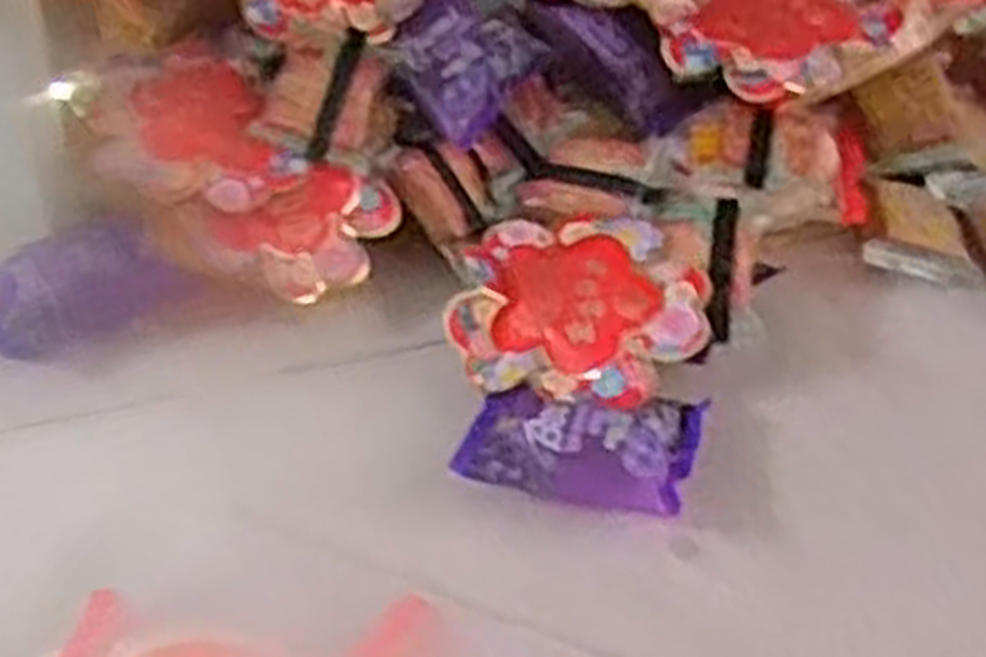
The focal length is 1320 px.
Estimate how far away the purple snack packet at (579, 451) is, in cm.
47.4
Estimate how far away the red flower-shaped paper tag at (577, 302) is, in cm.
51.5
